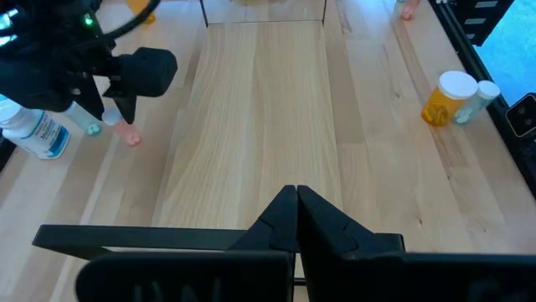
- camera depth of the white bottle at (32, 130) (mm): 352
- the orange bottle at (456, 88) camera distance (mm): 339
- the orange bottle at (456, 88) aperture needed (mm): 41
